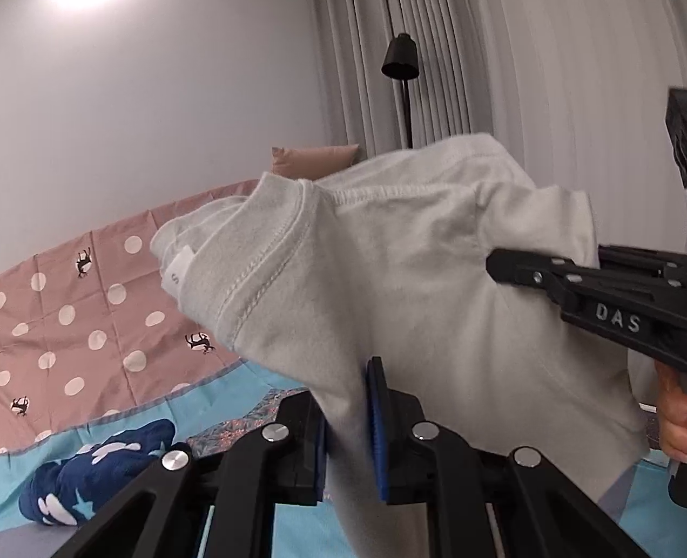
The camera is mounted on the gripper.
The z-distance from the camera to point (460, 269) is 17 cm.
Relative to the camera, point (120, 72) sits at a depth of 92 cm.
The actual distance between point (444, 103) and point (120, 72) is close to 130 cm.
Weighing point (444, 103) against point (531, 199) for camera distance, the nearer is point (531, 199).
From the lens, point (431, 69) is about 99 cm away.
